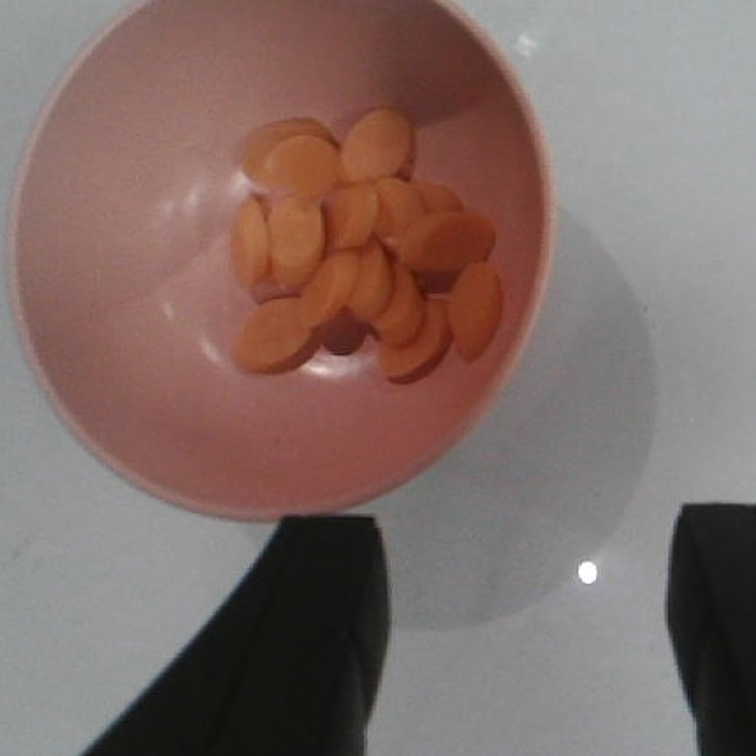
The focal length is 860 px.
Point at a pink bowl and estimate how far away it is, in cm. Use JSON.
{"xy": [130, 305], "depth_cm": 24.5}
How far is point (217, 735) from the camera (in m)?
0.074
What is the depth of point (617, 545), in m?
0.248
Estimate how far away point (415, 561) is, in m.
0.256
